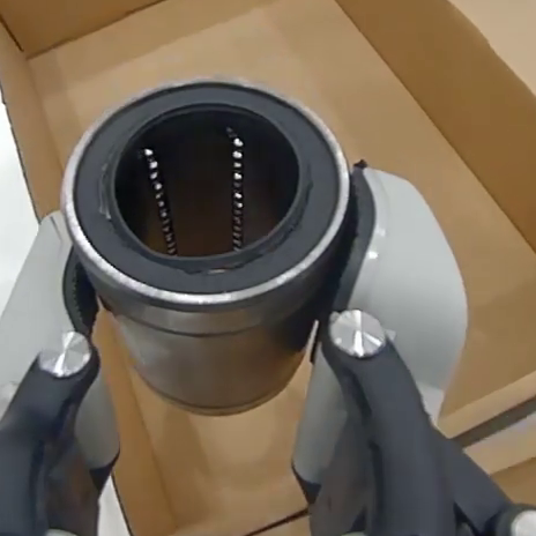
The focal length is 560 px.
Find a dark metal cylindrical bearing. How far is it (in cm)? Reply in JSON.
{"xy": [206, 199], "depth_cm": 12.9}
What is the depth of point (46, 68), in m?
0.359
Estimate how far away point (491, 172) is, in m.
0.265
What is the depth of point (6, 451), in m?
0.073
